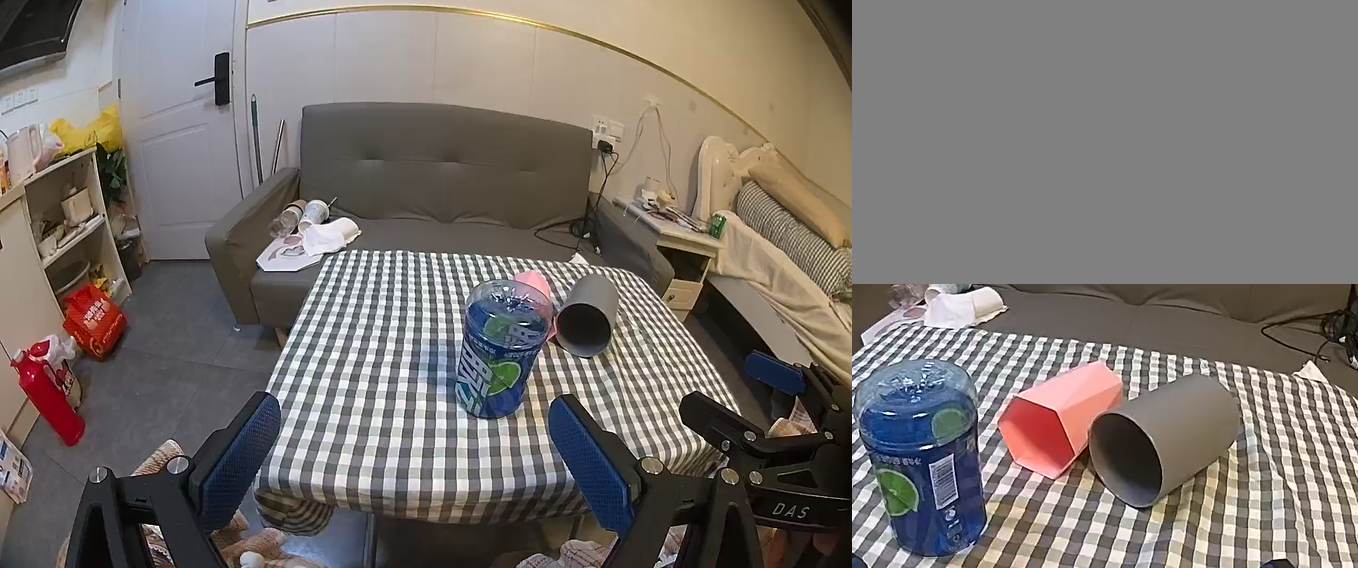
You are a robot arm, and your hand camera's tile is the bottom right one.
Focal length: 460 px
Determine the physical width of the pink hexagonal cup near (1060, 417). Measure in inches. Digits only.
2.1

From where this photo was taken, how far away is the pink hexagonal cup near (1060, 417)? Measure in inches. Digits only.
12.2

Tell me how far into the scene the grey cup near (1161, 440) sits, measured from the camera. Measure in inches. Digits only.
11.1

